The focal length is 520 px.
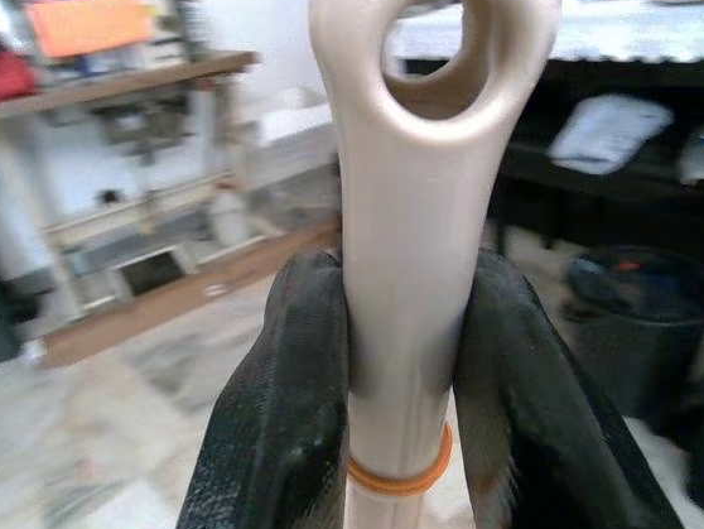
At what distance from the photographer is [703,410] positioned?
2.694ft

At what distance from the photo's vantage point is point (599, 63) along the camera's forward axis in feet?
3.428

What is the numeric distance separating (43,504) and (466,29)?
1241 millimetres

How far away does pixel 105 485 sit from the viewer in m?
1.034

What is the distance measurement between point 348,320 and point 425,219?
25mm

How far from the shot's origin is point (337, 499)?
0.214 ft

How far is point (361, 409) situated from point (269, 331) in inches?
1.17

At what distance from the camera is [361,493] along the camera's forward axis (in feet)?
0.374

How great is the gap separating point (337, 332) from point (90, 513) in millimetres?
1133

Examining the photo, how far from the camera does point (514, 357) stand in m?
0.067

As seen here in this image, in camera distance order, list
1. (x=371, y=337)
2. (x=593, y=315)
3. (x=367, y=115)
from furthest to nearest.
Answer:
(x=593, y=315) > (x=371, y=337) > (x=367, y=115)

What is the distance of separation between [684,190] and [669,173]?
0.148ft

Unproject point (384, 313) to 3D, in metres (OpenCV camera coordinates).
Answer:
(0.005, 0.008, 0.078)

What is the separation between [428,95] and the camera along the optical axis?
0.067 metres

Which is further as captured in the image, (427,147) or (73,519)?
(73,519)

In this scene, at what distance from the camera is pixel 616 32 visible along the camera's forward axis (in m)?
0.998

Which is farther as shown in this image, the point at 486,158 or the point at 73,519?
the point at 73,519

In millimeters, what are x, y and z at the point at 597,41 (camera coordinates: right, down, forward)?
(508, -463, 1031)

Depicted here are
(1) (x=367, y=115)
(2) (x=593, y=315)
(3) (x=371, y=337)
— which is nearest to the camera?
(1) (x=367, y=115)

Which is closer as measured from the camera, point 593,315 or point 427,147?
point 427,147

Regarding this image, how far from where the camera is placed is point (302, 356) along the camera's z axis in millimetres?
68

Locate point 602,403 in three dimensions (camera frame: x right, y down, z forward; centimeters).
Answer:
(3.1, 1.7, 6.3)

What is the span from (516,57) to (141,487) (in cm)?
115.3
